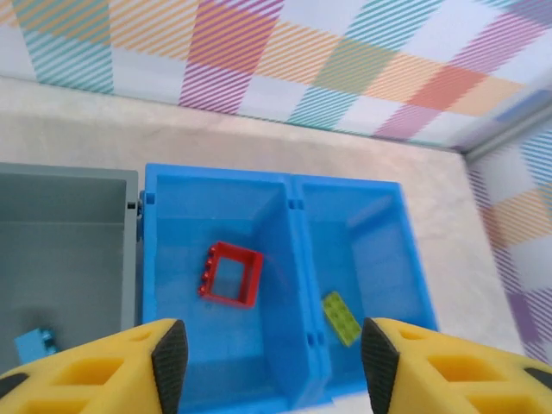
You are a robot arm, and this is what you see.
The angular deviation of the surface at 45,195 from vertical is 0 deg.
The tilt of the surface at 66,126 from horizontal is 0 deg.
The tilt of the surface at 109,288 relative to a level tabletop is 2 deg.
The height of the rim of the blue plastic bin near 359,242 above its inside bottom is 11cm.
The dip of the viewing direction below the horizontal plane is 58 deg.
